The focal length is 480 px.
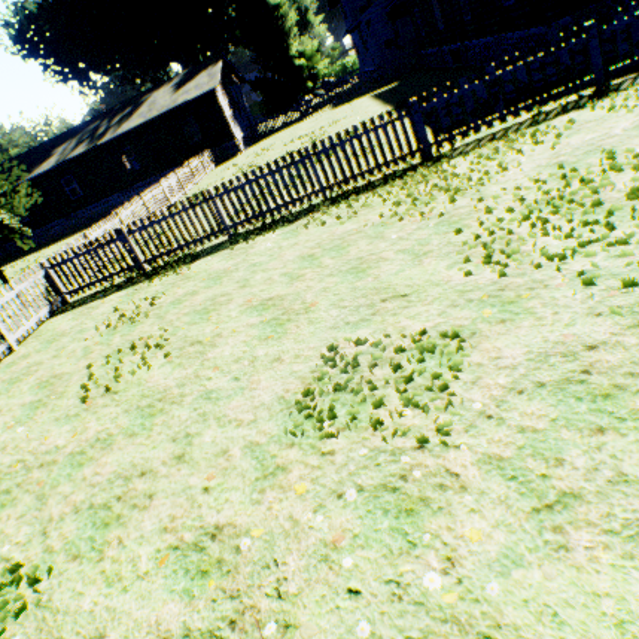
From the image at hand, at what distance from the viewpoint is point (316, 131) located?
2483 cm

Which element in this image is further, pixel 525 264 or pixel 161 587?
pixel 525 264

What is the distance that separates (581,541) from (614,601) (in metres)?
0.30

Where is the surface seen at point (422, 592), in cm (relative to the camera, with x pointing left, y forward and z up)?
(-53, 272, -145)

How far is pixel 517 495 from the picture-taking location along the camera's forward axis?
3.01m

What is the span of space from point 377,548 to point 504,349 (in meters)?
2.01

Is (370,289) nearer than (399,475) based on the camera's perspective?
No

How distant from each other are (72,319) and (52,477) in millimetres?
6548

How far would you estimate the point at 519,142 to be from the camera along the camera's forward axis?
9.07 metres

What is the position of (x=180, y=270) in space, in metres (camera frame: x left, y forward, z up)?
(3.21, 10.67, 1.15)

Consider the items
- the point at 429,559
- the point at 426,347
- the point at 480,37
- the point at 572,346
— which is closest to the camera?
the point at 429,559

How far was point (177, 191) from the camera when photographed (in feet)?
74.0

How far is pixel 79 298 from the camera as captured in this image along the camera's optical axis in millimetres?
12324

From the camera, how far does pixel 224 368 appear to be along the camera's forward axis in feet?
18.9

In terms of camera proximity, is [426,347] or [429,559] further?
[426,347]

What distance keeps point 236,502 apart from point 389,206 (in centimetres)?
640

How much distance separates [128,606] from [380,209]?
7.23 m

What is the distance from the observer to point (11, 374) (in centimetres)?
884

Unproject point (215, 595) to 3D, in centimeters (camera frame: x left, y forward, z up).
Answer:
(68, 314, -176)

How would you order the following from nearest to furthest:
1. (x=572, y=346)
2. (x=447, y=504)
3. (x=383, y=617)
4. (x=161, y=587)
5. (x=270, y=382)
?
(x=383, y=617) < (x=447, y=504) < (x=161, y=587) < (x=572, y=346) < (x=270, y=382)

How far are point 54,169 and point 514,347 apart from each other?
36.3 meters

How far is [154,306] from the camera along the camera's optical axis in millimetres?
8932

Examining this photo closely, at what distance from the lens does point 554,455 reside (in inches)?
124
